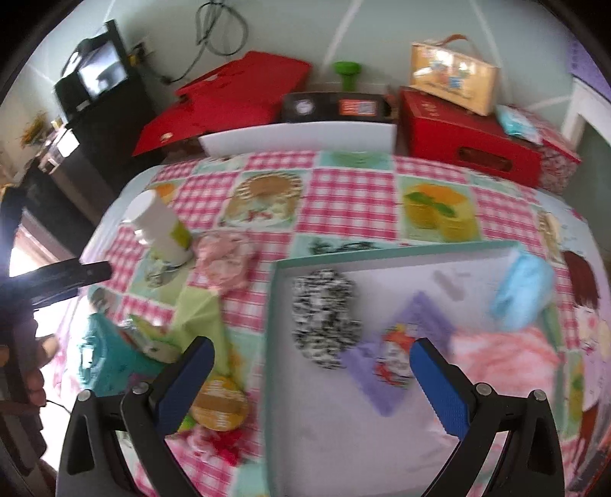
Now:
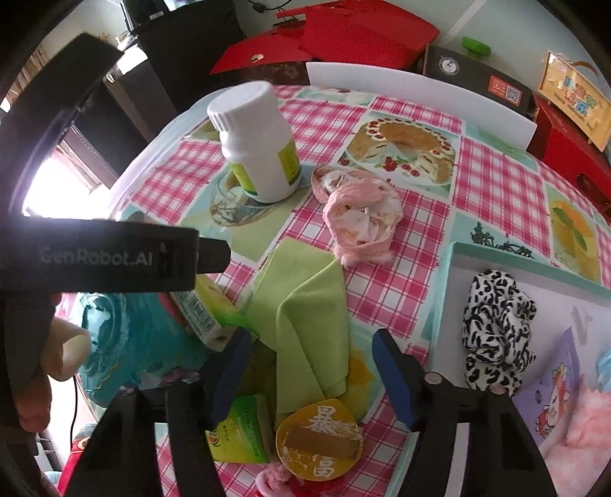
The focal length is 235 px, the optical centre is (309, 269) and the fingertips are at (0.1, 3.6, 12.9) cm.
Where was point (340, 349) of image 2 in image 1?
[220, 346]
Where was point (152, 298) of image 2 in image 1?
[116, 335]
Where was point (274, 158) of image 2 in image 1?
[169, 238]
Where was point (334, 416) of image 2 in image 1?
[223, 386]
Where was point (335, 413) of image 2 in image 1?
[224, 385]
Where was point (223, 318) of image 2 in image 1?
[157, 340]
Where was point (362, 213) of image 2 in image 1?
[222, 260]
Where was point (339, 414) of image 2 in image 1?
[226, 385]
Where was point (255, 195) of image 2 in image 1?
[169, 263]
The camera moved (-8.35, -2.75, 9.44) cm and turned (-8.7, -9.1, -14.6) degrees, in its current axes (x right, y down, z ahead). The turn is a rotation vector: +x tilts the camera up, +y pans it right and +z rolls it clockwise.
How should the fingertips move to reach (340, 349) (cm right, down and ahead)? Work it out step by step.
Same point in image 1: (220, 346)
Lens distortion: too large to triangulate
Depth ≈ 13.9 cm
Right of the camera ≈ 1.9 cm
Down from the camera ≈ 4.9 cm
From the fingertips = (right, down, depth) − fingertips = (1.9, 4.9, 13.9) − (0.1, 3.6, 12.9) = (1.8, 1.3, 1.0) cm
Is that point where the fingertips would close? maybe
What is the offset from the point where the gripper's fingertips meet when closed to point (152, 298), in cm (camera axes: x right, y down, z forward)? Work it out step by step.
Same point in image 1: (116, 335)
Lens distortion: large, but it has little effect on this depth
Without the rotation = (116, 335) rotated by (8.7, 9.1, 14.6) degrees = (169, 253)
Shift in y = 253 − 298 = -45 px
Pixels from centre = 253 − 269 = -16 px
Depth = (focal length × move down − pixels from centre × move ahead) / shift = (235 × (-2.75) − (-16) × 9.44) / (-45) = (-646.25 − (-151.04)) / (-45) = -495.21 / (-45) = 11.0 cm
Right of the camera ≈ -8.8 cm
Down from the camera ≈ 1.6 cm
From the fingertips = (right, down, depth) − fingertips = (-8.8, 1.6, 11.0) − (0.1, 3.6, 12.9) = (-8.9, -2.0, -1.9) cm
Is that point where the fingertips would close? no
